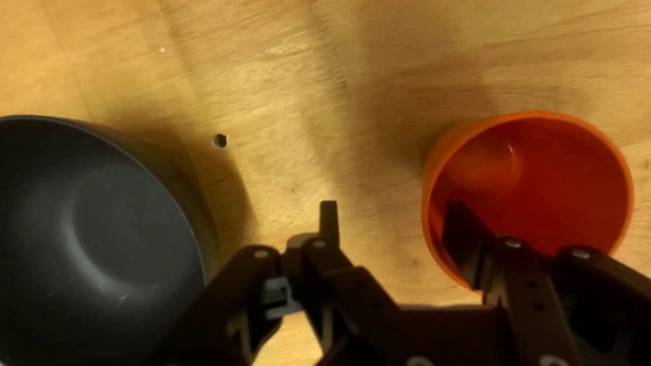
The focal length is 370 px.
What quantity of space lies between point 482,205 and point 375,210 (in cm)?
6.5

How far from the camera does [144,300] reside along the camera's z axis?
0.916 ft

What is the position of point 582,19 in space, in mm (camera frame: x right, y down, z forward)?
(138, -89, 202)

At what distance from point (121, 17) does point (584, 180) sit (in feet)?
0.891

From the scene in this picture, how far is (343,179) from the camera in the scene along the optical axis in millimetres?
242

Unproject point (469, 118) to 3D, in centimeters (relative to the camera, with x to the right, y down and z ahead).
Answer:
(8.5, -3.9, 22.2)

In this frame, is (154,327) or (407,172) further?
(154,327)

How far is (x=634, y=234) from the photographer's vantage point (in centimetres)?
22.7

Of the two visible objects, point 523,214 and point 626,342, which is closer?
point 626,342

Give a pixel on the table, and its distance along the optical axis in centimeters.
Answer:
(315, 91), 23.0 centimeters

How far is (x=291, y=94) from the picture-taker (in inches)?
9.15

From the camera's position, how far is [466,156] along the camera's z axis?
0.219 metres

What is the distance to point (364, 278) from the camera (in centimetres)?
9.8

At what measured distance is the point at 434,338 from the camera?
81mm

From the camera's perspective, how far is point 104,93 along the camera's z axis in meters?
0.248

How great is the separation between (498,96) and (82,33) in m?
0.262

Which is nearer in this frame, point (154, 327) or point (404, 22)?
point (404, 22)

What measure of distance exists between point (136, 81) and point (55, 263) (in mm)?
146

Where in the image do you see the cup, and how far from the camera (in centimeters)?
(549,173), 18.9 centimeters
